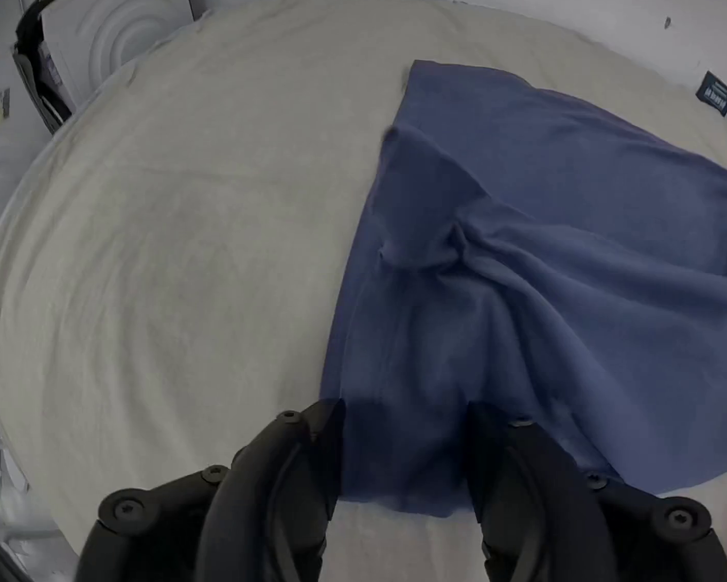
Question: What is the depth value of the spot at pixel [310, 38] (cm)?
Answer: Roughly 28.6cm.

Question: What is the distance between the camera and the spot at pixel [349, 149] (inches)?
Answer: It's about 6.9in away.

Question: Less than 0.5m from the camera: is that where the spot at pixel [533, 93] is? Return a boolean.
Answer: true

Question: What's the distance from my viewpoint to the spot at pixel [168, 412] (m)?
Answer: About 0.116m.

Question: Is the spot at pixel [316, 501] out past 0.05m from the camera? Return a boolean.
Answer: true

